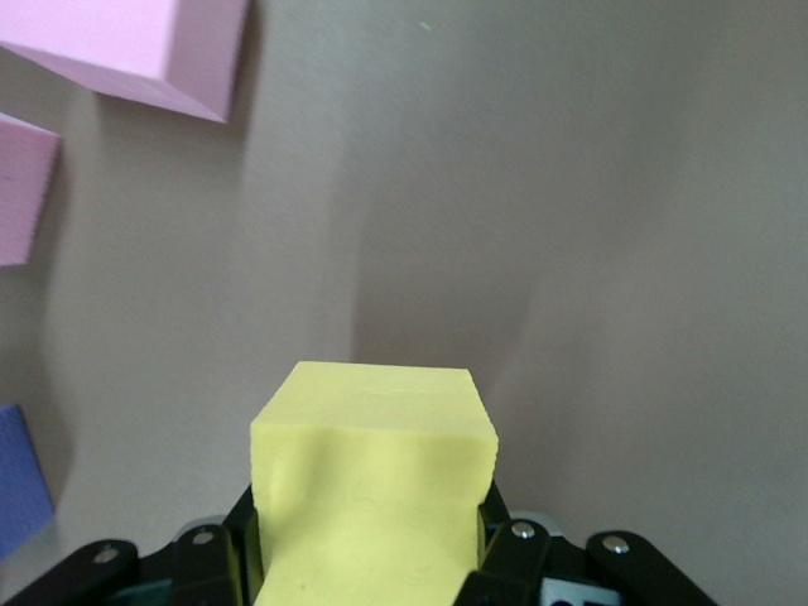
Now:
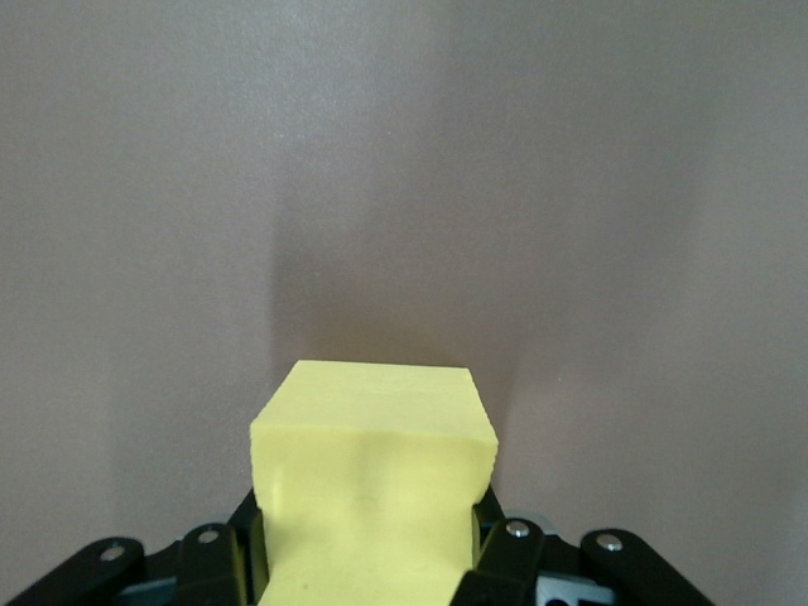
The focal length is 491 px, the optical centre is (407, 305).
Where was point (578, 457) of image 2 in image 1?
out of view
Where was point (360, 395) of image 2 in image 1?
moved
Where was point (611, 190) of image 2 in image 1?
[696, 480]
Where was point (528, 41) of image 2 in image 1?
[656, 382]
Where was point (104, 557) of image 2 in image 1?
on the gripper
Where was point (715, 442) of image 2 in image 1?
out of view
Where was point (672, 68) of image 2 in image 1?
[749, 408]
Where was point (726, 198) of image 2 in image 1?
[774, 493]
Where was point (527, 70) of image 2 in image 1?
[652, 400]
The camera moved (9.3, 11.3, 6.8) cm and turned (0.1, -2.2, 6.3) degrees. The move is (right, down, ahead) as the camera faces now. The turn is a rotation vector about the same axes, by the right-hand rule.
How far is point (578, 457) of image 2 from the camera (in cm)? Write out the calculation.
In image 1: out of view, so can't triangulate
Depth ≈ 18.9 cm
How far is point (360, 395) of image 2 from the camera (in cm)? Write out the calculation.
In image 1: it moved, so can't triangulate
Depth ≈ 13.8 cm
